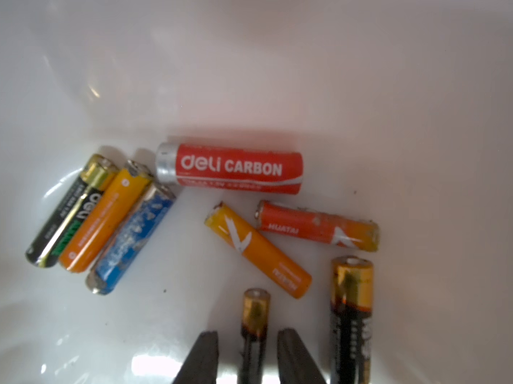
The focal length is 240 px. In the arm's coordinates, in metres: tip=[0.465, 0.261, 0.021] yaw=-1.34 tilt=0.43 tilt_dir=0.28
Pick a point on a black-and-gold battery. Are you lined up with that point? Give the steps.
Black-and-gold battery: at (253, 314)
Going straight down, the gripper lands at: (246, 350)
Gap right in the image ≈ 0.002 m
Gap up in the image ≈ 0.015 m
Image right, in the arm's axes = (cos(yaw), sin(yaw)) = (cos(-1.34), sin(-1.34)) = (0.229, -0.973)
Image up, in the arm's axes = (-sin(yaw), cos(yaw)) = (0.973, 0.229)
Move = gap right × image right + gap up × image up = 0.002 × (0.229, -0.973) + 0.015 × (0.973, 0.229) = (0.015, 0.001) m
Goal = tip + move = (0.465, 0.261) + (0.015, 0.001) = (0.480, 0.262) m
Distance to move = √(0.015² + 0.001²) = 0.015 m
Lined up (within 0.02 m)? 0.015 < 0.02, so yes
